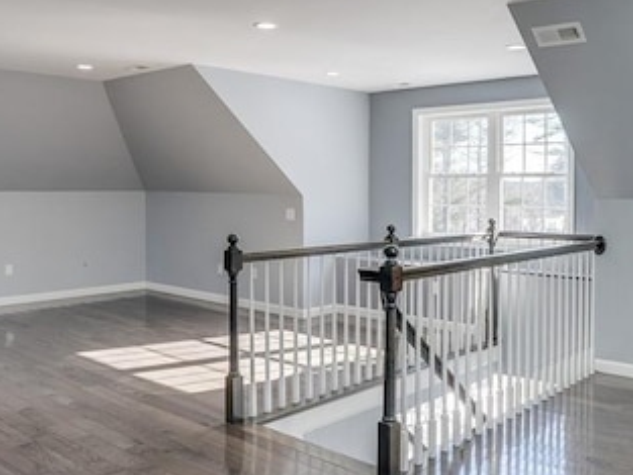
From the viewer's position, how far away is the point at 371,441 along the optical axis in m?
4.63

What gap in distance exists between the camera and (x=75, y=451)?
3.90 meters

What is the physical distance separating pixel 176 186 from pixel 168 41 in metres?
3.57

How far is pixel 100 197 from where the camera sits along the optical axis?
946cm

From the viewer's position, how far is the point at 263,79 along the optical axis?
24.0ft

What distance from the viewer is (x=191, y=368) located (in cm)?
564

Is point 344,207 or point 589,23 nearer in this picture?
point 589,23

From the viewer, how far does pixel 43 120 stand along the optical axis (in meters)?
8.09

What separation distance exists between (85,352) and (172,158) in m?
2.96

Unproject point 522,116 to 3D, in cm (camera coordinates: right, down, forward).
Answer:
(192, -113, 671)

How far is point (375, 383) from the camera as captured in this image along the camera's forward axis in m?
4.97

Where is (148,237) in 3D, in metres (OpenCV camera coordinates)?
(-2.06, 0.02, 9.79)

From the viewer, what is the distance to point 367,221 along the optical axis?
27.1 ft

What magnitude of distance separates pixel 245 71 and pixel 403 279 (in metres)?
4.21

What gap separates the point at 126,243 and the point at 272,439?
20.1 ft

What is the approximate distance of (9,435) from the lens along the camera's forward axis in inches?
165

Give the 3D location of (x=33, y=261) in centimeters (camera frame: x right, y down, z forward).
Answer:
(-312, 29, 894)

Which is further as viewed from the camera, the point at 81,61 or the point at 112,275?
the point at 112,275

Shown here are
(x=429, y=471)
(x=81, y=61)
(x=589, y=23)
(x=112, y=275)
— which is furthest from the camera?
(x=112, y=275)

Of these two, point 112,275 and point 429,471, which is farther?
point 112,275

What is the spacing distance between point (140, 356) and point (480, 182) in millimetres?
3459

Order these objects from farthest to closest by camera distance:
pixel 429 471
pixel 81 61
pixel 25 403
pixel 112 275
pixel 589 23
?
1. pixel 112 275
2. pixel 81 61
3. pixel 25 403
4. pixel 589 23
5. pixel 429 471

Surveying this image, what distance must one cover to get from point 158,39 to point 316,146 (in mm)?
2417
